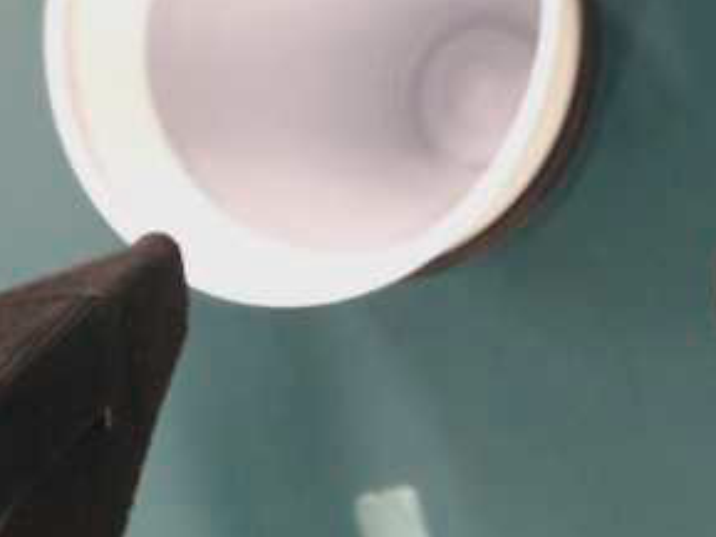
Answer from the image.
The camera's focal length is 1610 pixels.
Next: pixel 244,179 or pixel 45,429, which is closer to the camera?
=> pixel 45,429
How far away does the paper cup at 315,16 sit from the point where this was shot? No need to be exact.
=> ~11 in
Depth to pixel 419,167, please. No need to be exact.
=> ~12 in
